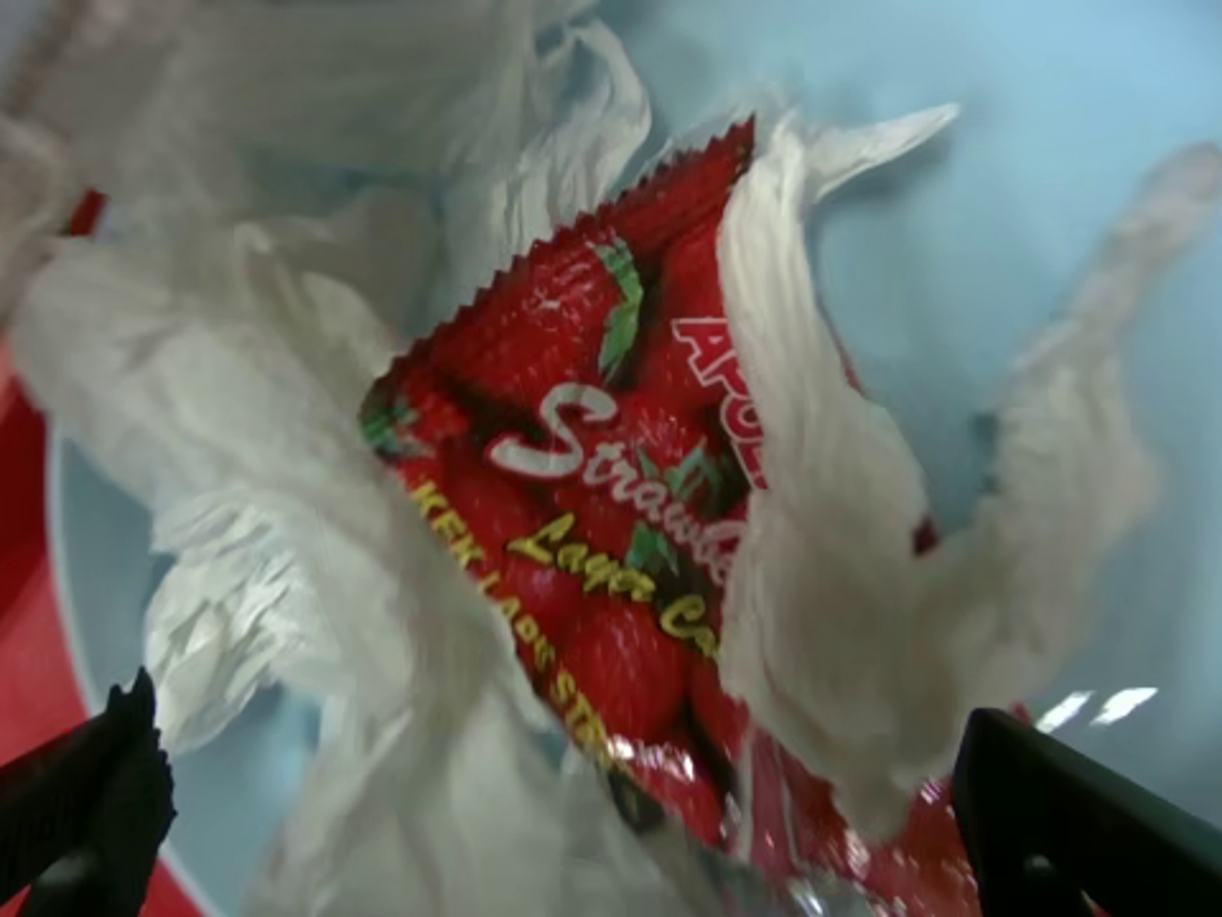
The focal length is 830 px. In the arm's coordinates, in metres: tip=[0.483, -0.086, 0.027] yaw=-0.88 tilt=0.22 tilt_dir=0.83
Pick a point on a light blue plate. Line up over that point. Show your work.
Light blue plate: at (1088, 80)
Going straight down, the gripper lands at: (554, 734)
Gap right in the picture: about 0.063 m
Gap up in the picture: about 0.078 m
Picture right, in the arm's axes = (cos(yaw), sin(yaw)) = (cos(-0.88), sin(-0.88)) = (0.637, -0.771)
Picture up, in the arm's axes = (-sin(yaw), cos(yaw)) = (0.771, 0.637)
Move = gap right * picture right + gap up * picture up = 0.063 * (0.637, -0.771) + 0.078 * (0.771, 0.637) = (0.100, 0.001) m
New position = tip + move = (0.483, -0.086) + (0.100, 0.001) = (0.583, -0.085) m
Distance to move = sqrt(0.100^2 + 0.001^2) = 0.100 m
Lined up already (within 0.02 m)? 0.100 >= 0.02, so no
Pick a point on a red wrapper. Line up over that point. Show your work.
Red wrapper: at (563, 429)
Going straight down, the gripper lands at: (554, 734)
Gap right in the picture: about 0.000 m
Gap up in the picture: about 0.036 m
Picture right, in the arm's axes = (cos(yaw), sin(yaw)) = (cos(-0.88), sin(-0.88)) = (0.637, -0.771)
Picture up, in the arm's axes = (-sin(yaw), cos(yaw)) = (0.771, 0.637)
Move = gap right * picture right + gap up * picture up = 0.000 * (0.637, -0.771) + 0.036 * (0.771, 0.637) = (0.028, 0.023) m
New position = tip + move = (0.483, -0.086) + (0.028, 0.023) = (0.511, -0.063) m
Distance to move = sqrt(0.028^2 + 0.023^2) = 0.036 m
Lined up already (within 0.02 m)? 0.036 >= 0.02, so no
